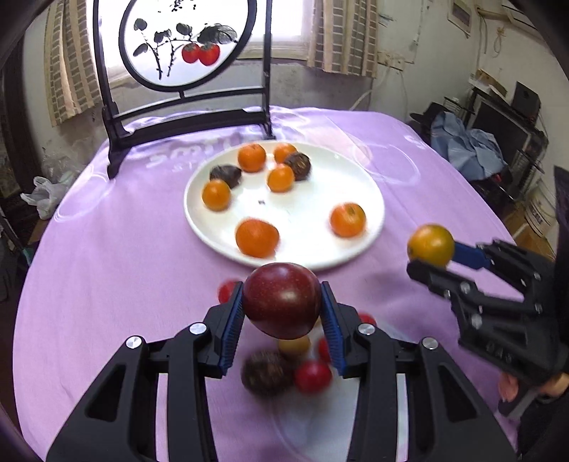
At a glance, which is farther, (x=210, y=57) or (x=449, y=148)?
(x=449, y=148)

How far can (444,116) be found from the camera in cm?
76.7

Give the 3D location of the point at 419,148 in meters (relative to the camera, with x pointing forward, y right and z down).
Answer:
(0.433, 0.343, -0.212)

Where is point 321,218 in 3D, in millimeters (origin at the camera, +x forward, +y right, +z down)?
(272, 50, -20)

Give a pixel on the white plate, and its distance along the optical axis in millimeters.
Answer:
(341, 177), 326 millimeters

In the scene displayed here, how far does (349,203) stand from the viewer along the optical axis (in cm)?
23.9

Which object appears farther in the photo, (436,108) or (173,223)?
(436,108)

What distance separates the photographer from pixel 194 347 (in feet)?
0.211

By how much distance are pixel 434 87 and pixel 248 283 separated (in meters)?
1.576

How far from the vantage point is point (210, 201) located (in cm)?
25.5

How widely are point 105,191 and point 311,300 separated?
1.351ft

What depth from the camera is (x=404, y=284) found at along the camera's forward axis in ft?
0.715

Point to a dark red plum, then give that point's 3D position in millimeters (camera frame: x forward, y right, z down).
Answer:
(283, 300), at (91, 1, 28)

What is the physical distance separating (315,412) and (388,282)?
0.156 meters

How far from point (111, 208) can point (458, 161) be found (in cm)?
121.8

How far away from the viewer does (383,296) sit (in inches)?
8.23

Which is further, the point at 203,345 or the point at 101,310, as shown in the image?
the point at 101,310

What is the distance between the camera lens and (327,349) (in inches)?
6.05

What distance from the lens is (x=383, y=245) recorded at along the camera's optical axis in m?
0.255
